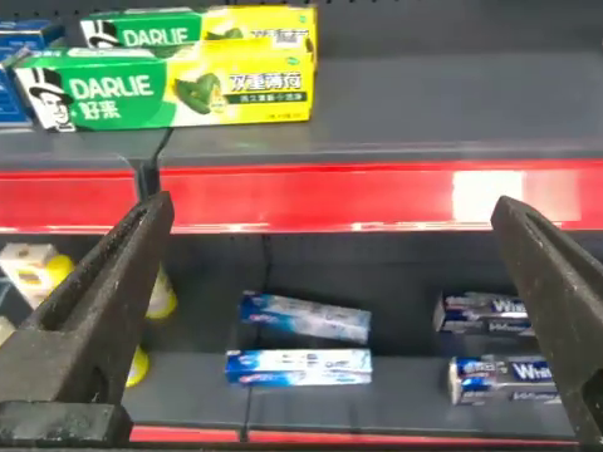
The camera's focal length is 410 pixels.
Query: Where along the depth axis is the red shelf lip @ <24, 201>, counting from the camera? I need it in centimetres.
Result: I'd say 25.4cm.
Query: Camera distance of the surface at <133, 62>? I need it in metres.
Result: Somewhere near 0.249m.
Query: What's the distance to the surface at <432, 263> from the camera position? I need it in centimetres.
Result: 68.9cm from the camera.
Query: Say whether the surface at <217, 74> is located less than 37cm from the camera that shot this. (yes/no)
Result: Yes.
